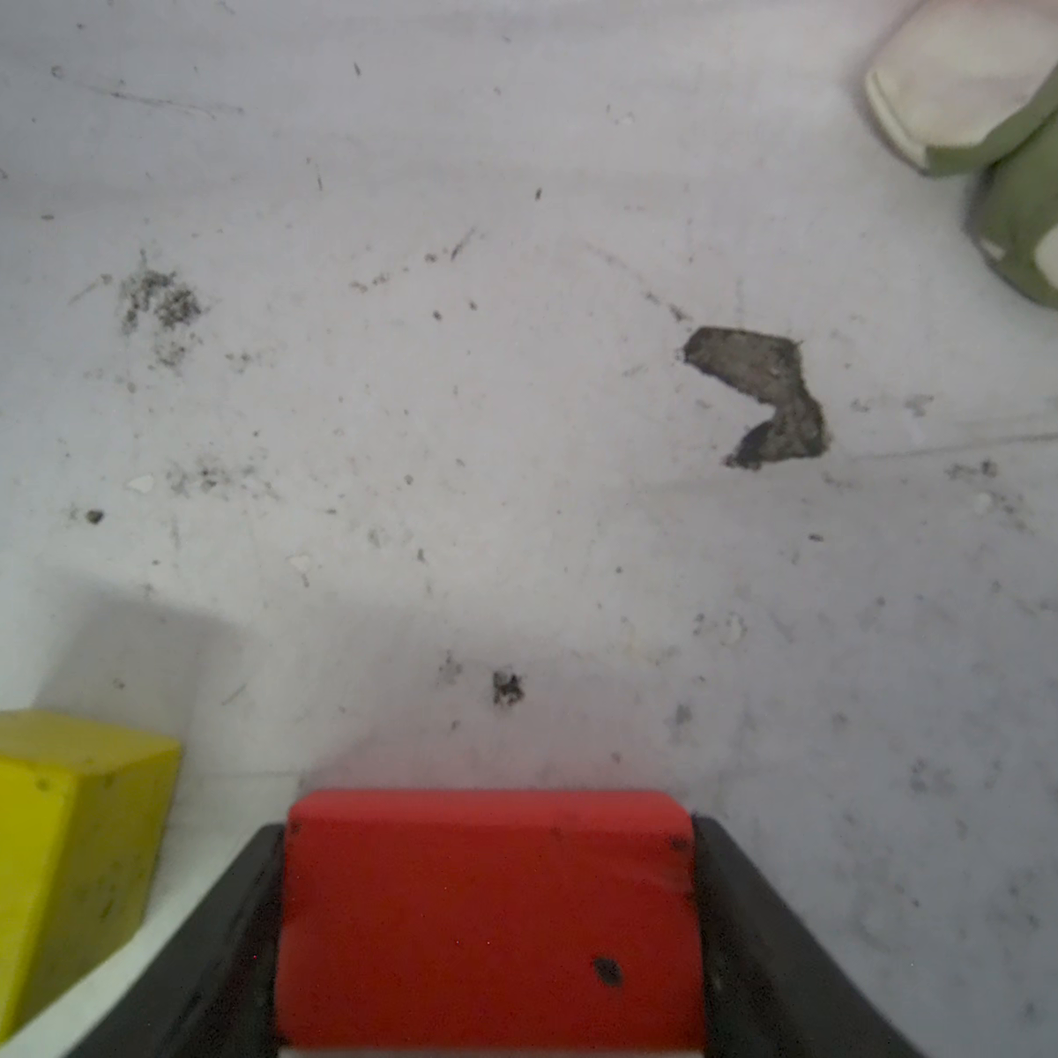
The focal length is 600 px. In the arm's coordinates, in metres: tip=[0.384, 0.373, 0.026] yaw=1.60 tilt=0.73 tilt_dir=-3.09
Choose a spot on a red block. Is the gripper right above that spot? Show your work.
Red block: at (489, 915)
Where the gripper would land: (475, 851)
Gap right in the image ≈ 0.003 m
Gap up in the image ≈ -0.005 m
Image right, in the arm's axes = (cos(yaw), sin(yaw)) = (cos(1.60), sin(1.60)) = (-0.029, 1.000)
Image up, in the arm's axes = (-sin(yaw), cos(yaw)) = (-1.000, -0.029)
Move = gap right × image right + gap up × image up = 0.003 × (-0.029, 1.000) + (-0.005) × (-1.000, -0.029) = (0.005, 0.003) m
Goal = tip + move = (0.384, 0.373) + (0.005, 0.003) = (0.389, 0.376) m
Distance to move = √(0.005² + 0.003²) = 0.006 m
Lined up (within 0.02 m)? 0.006 < 0.02, so yes
